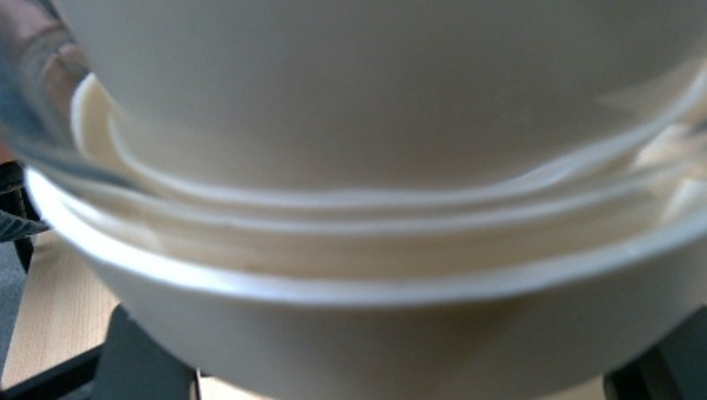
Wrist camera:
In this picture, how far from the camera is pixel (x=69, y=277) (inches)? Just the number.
11.3

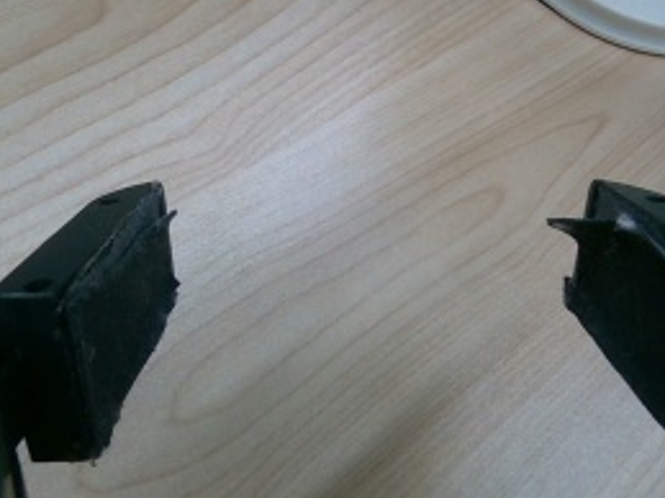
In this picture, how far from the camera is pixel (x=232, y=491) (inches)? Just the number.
4.6

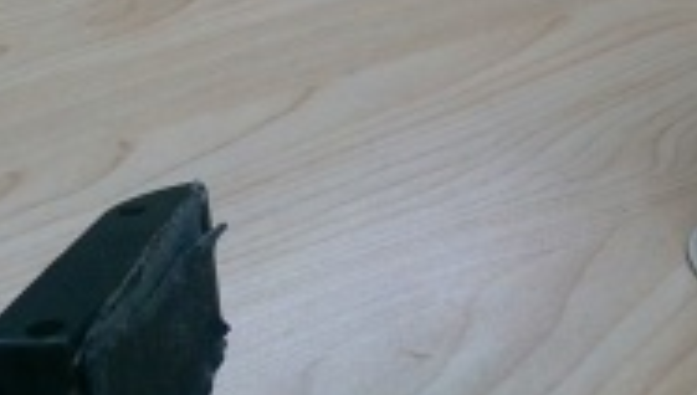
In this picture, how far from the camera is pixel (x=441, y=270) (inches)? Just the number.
9.4

